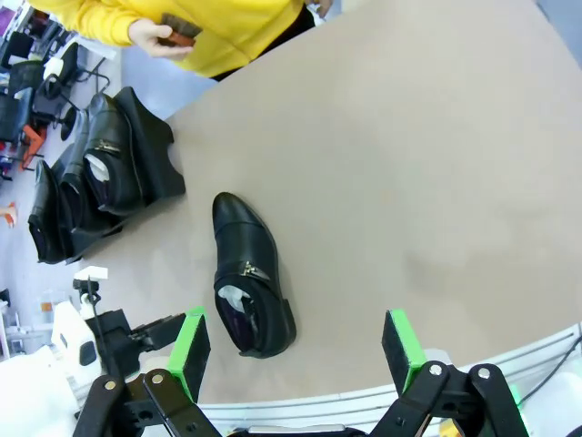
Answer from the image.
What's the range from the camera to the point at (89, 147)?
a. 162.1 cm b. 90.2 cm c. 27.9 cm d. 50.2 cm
d
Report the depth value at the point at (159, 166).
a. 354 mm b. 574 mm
b
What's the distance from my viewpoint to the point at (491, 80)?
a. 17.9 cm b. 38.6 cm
b
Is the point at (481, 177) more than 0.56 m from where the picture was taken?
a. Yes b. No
b
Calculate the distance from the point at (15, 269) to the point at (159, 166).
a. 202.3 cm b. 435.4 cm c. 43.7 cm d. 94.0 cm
b
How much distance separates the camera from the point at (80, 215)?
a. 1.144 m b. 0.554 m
b
